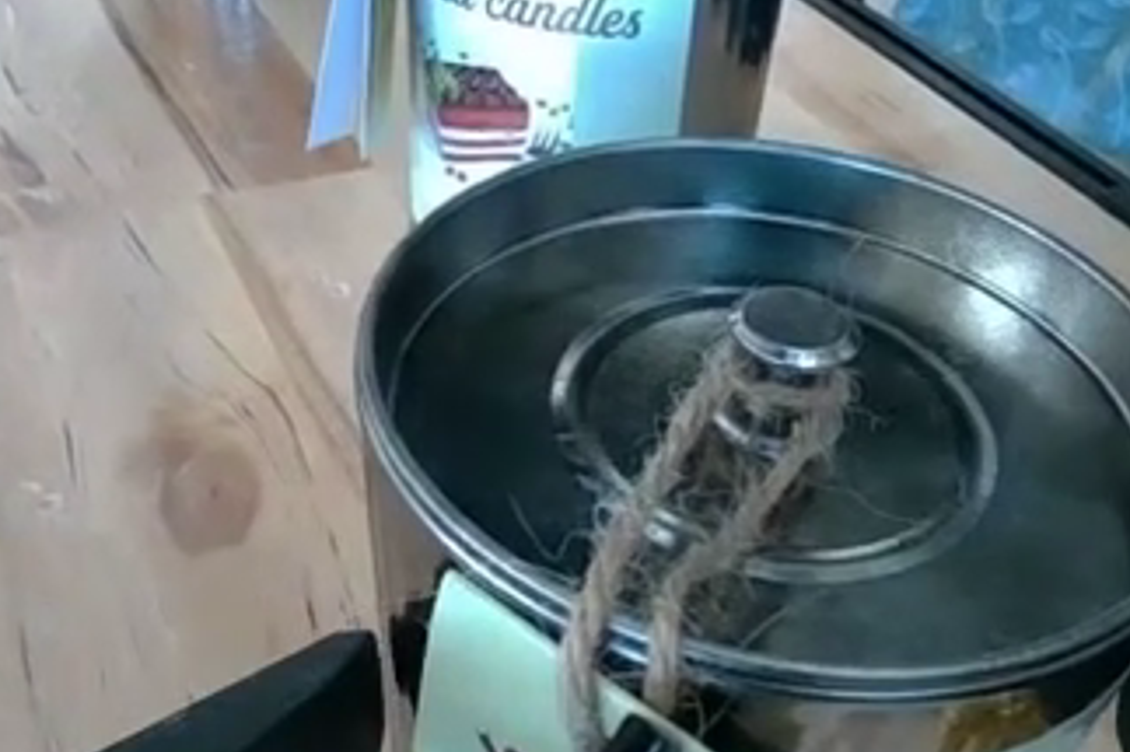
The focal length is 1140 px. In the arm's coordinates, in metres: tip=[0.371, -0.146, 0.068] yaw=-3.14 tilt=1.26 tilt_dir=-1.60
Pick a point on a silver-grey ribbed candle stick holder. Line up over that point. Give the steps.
Silver-grey ribbed candle stick holder: pixel (774, 505)
Where the gripper would land: (759, 711)
Offset right in the image ≈ -0.002 m
Offset up in the image ≈ 0.001 m
Image right, in the arm's axes = (cos(yaw), sin(yaw)) = (cos(-3.14), sin(-3.14)) = (-1.000, -0.002)
Image up, in the arm's axes = (-sin(yaw), cos(yaw)) = (0.002, -1.000)
Move = offset right × image right + offset up × image up = -0.002 × (-1.000, -0.002) + 0.001 × (0.002, -1.000) = (0.002, -0.001) m
Target = tip + move = (0.371, -0.146) + (0.002, -0.001) = (0.373, -0.147) m
Distance to move = √(0.002² + (-0.001)²) = 0.002 m
Already lined up (within 0.02 m)? 0.002 < 0.02, so yes
